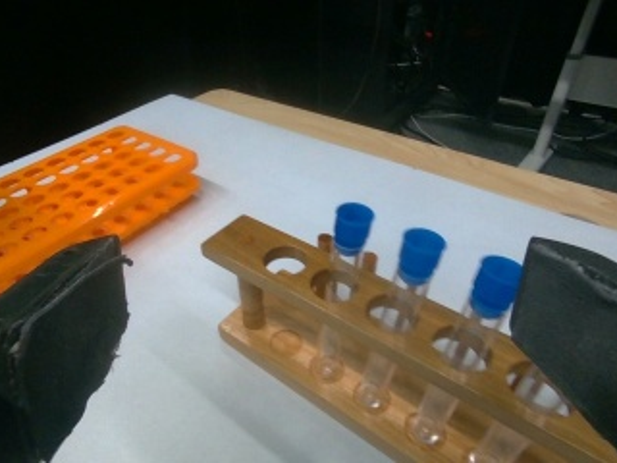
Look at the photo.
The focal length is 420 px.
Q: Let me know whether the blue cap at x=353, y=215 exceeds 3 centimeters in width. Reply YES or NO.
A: NO.
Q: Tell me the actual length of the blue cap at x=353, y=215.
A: 2.2 centimeters.
